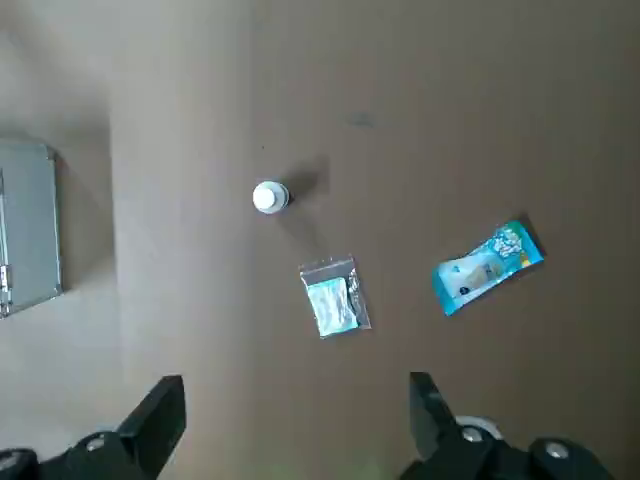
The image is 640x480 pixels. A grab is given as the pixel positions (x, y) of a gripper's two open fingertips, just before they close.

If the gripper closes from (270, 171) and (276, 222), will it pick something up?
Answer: Yes

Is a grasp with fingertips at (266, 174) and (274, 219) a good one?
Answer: Yes

